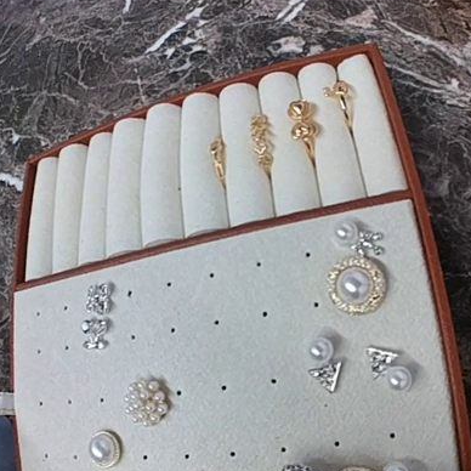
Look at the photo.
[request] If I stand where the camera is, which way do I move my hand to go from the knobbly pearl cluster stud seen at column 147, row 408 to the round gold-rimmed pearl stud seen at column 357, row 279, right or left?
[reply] right
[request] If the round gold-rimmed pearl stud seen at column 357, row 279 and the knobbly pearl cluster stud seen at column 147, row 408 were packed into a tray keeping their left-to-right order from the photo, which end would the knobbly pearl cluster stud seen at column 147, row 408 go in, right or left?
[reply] left
